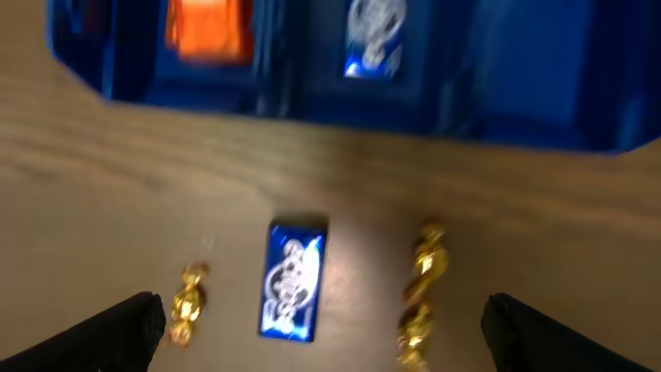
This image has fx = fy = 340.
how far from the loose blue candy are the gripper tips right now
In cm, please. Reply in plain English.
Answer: 12.6 cm, roughly.
